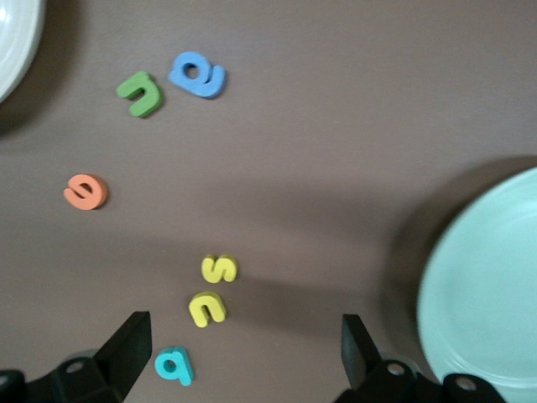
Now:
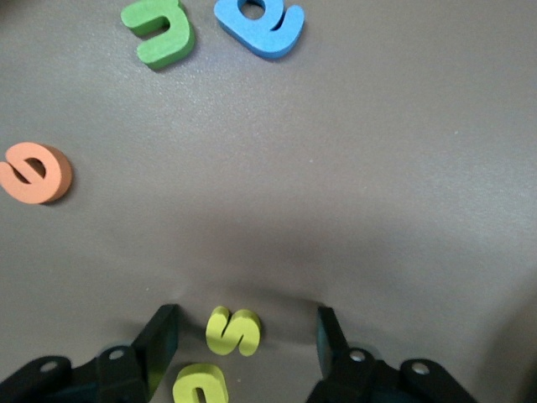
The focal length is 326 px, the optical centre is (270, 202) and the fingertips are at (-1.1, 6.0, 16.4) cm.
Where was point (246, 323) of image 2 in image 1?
[226, 262]
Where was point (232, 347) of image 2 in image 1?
[220, 277]
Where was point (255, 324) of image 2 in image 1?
[231, 262]
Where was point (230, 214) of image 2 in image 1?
[205, 195]
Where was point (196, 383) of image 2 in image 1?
[202, 302]
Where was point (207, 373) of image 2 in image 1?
[208, 295]
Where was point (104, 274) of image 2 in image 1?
[136, 246]
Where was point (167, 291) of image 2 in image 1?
[175, 250]
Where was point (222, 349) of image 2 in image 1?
[214, 279]
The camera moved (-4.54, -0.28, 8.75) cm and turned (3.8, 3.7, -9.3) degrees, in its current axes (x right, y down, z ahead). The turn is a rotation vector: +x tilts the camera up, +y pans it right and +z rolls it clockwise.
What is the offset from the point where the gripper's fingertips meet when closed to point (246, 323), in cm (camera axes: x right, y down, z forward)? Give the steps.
Same point in image 1: (226, 262)
Lens distortion: small
Without the rotation = (226, 262) rotated by (-3.8, -3.7, 9.3) degrees = (192, 276)
Disparity in x = 192 - 246 = -54 px
Pixels from centre = 192 - 270 = -78 px
Depth = (focal length · move right - pixels from centre · move ahead) / disparity = (326 · (-4.54) - (-78) · 8.75) / (-54) = (-1480.04 - (-682.5)) / (-54) = -797.54 / (-54) = 14.8 cm
Right of the camera = (x - centre x) · depth / focal length = (246 - 270) · 14.8 / 326 = -1.1 cm
Down from the camera = (y - centre y) · depth / focal length = (323 - 202) · 14.8 / 326 = 5.5 cm
From the fingertips = (right, down, depth) - fingertips = (-1.1, 5.5, 14.8) - (-1.1, 6.0, 16.4) = (0.0, -0.5, -1.6) cm
If I closed now, would that point be between the fingertips? yes
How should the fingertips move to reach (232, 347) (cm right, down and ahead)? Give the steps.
Same point in image 1: (220, 277)
Lens distortion: small
Without the rotation = (220, 277) rotated by (-3.8, -3.7, 9.3) degrees = (184, 290)
Disparity in y = 290 - 347 = -57 px
Pixels from centre = 290 - 202 = 88 px
Depth = (focal length · move down - pixels from centre · move ahead) / disparity = (326 · (-0.28) - 88 · 8.75) / (-57) = (-91.28 - 770) / (-57) = -861.28 / (-57) = 15.1 cm
Right of the camera = (x - centre x) · depth / focal length = (232 - 270) · 15.1 / 326 = -1.8 cm
Down from the camera = (y - centre y) · depth / focal length = (347 - 202) · 15.1 / 326 = 6.7 cm
From the fingertips = (right, down, depth) - fingertips = (-1.8, 6.7, 15.1) - (-1.1, 6.0, 16.4) = (-0.7, 0.7, -1.3) cm
If I closed now, would that point be between the fingertips? yes
